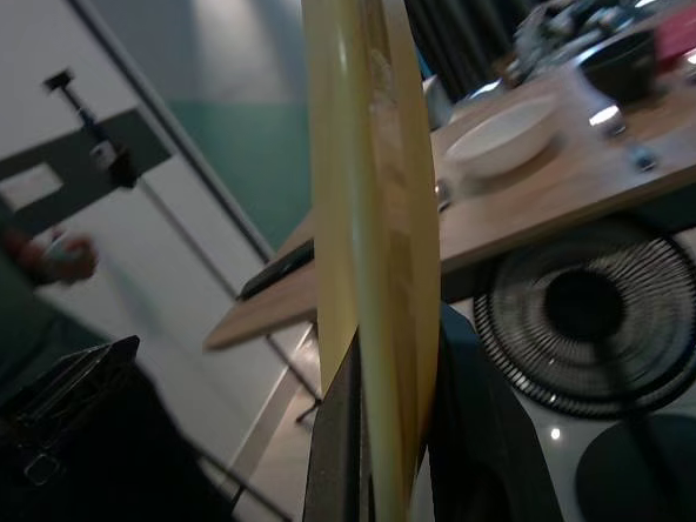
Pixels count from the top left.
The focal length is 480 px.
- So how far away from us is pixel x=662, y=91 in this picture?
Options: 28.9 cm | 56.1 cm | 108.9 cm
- 56.1 cm
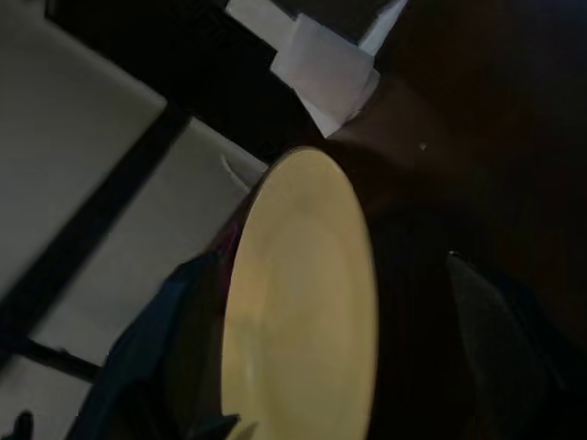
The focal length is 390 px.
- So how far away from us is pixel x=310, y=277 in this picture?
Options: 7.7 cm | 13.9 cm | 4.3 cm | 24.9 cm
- 24.9 cm
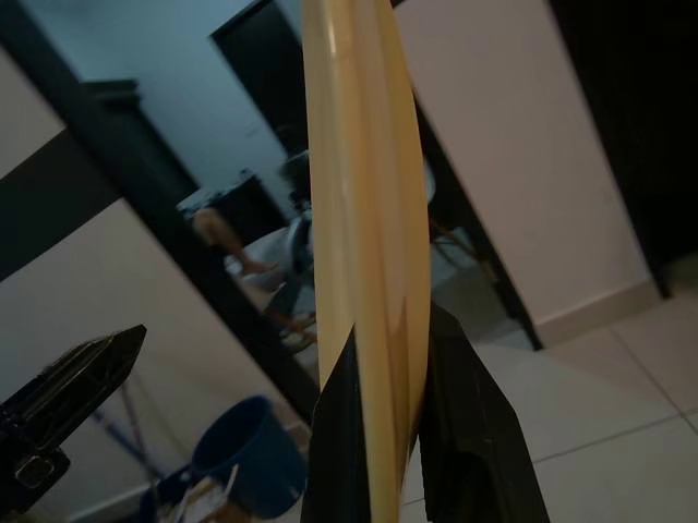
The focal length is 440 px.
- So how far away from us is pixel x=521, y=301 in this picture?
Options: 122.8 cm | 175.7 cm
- 122.8 cm
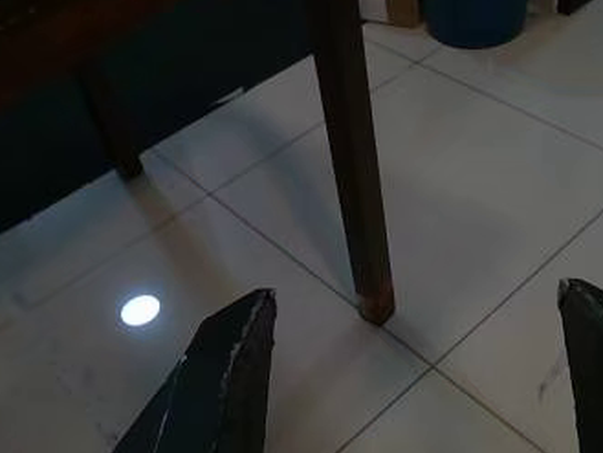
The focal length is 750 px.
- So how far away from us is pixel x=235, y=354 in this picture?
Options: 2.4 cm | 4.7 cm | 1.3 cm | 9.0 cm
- 9.0 cm
